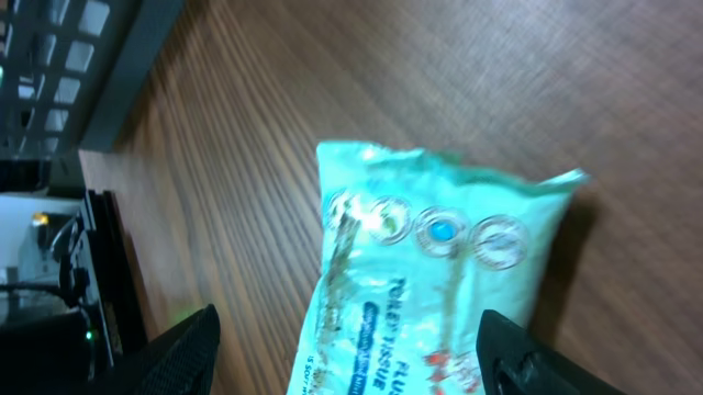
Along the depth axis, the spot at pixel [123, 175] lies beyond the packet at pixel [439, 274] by 23.9 centimetres.
